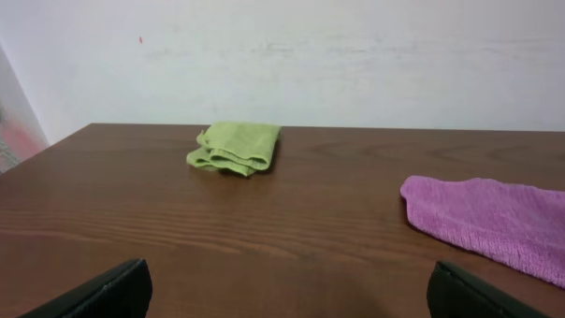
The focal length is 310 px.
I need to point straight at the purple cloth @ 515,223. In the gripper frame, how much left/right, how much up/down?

It's 269mm right and 140mm down.

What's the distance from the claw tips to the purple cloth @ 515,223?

Estimated at 373mm.

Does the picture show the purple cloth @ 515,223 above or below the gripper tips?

In the picture, the purple cloth @ 515,223 is above the gripper tips.

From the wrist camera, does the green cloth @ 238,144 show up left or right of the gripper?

Left!

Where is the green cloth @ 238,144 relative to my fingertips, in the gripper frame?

Shift 77mm left, 104mm down and 378mm forward.

